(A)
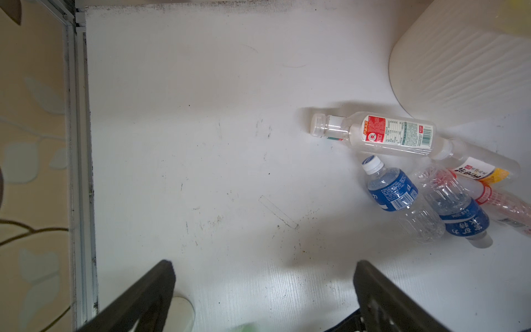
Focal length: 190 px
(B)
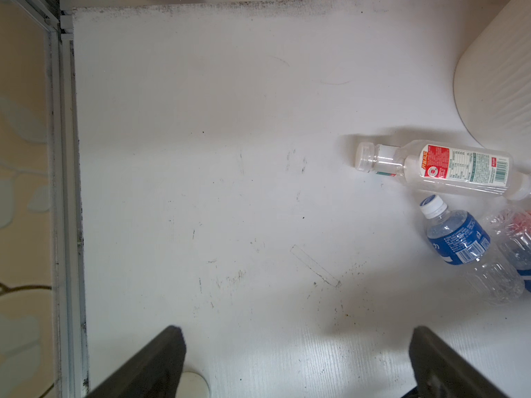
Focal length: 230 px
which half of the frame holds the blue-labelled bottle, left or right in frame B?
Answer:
Right.
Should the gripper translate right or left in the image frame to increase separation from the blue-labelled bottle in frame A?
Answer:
Left.
